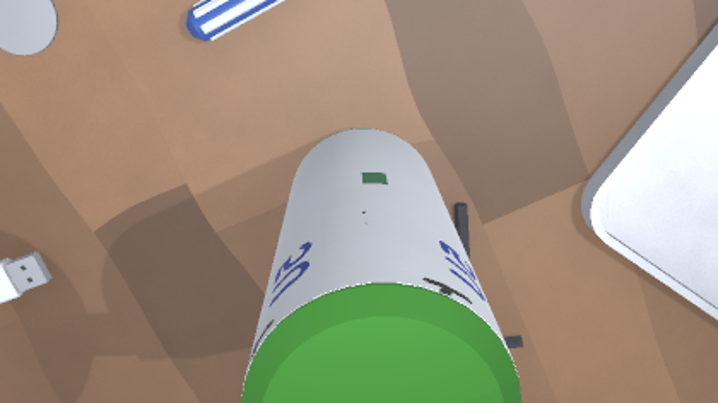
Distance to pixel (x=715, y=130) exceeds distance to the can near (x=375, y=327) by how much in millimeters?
About 125 mm
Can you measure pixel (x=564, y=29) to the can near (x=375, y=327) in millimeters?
About 158 mm
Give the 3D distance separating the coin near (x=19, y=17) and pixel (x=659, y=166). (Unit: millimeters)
About 234 mm
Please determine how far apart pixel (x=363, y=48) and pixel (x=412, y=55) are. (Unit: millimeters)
About 18 mm
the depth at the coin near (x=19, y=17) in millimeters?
About 225 mm
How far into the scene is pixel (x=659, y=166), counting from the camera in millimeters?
About 247 mm
